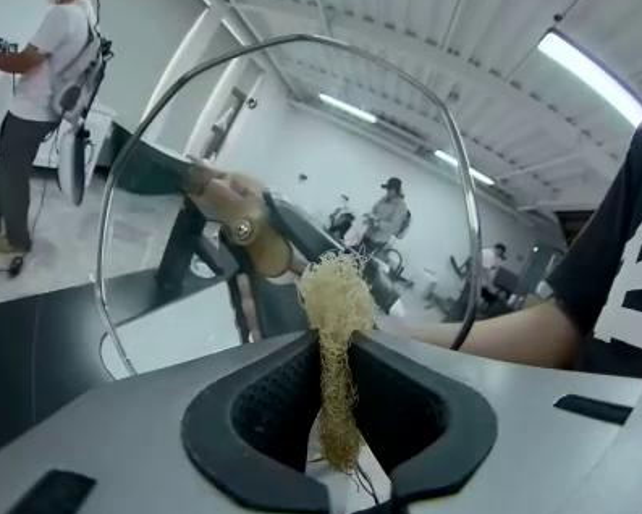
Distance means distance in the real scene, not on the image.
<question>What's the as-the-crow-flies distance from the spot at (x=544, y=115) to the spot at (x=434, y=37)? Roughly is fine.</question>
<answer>1.4 metres</answer>
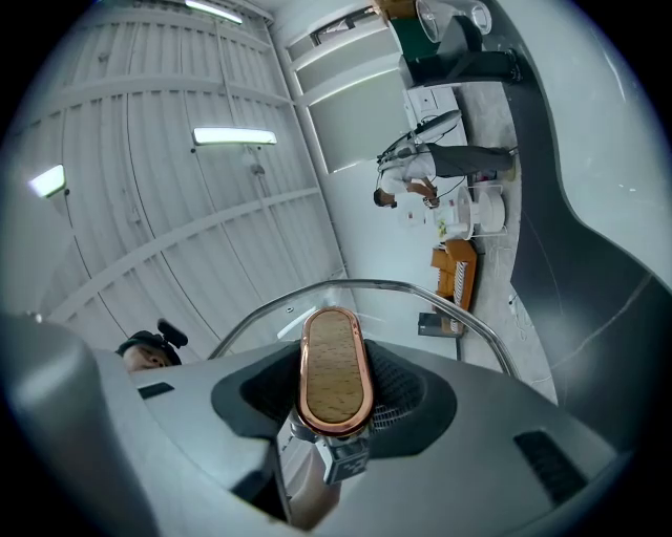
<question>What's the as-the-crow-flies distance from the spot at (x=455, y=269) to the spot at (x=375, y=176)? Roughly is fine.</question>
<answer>2.2 metres</answer>
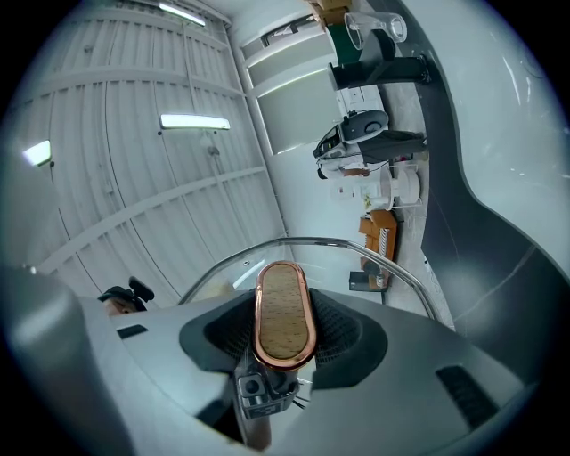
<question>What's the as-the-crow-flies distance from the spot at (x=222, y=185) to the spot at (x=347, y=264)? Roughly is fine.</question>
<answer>3.6 metres</answer>
